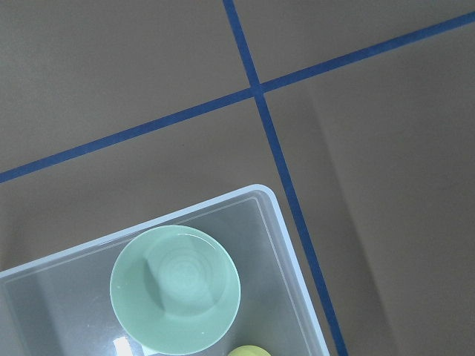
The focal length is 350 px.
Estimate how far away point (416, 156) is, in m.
0.34
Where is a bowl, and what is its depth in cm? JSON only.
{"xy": [175, 288], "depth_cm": 35.5}
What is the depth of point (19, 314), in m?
0.36
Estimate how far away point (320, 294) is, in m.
0.35
